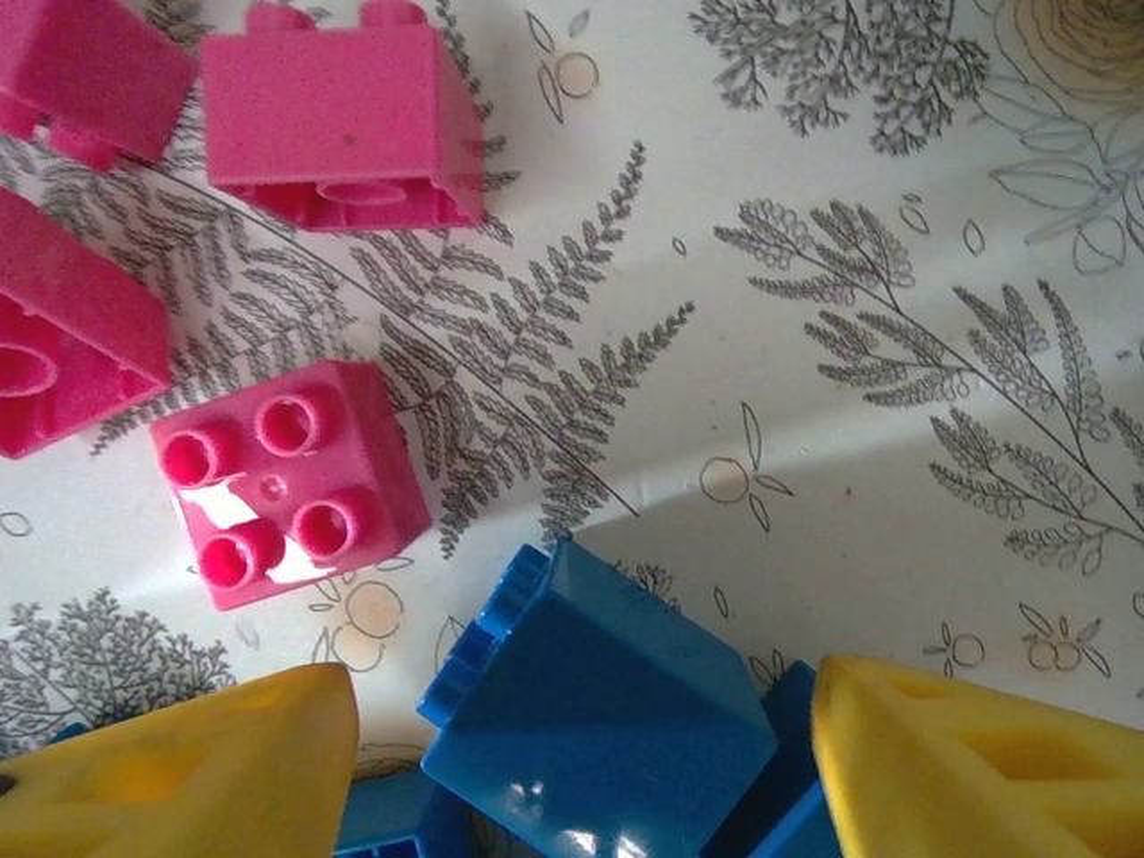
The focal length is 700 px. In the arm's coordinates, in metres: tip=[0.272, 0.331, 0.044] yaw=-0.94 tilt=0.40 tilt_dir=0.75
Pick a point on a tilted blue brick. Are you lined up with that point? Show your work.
Tilted blue brick: pixel (599, 687)
Spot straight below the gripper: (586, 694)
Gap right in the image ≈ 0.002 m
Gap up in the image ≈ 0.001 m
Image right, in the arm's axes = (cos(yaw), sin(yaw)) = (cos(-0.94), sin(-0.94)) = (0.590, -0.808)
Image up, in the arm's axes = (-sin(yaw), cos(yaw)) = (0.808, 0.590)
Move = gap right × image right + gap up × image up = 0.002 × (0.590, -0.808) + 0.001 × (0.808, 0.590) = (0.002, -0.001) m
Target = tip + move = (0.272, 0.331) + (0.002, -0.001) = (0.274, 0.330) m
Distance to move = √(0.002² + (-0.001)²) = 0.002 m
Lined up (within 0.02 m)? 0.002 < 0.02, so yes
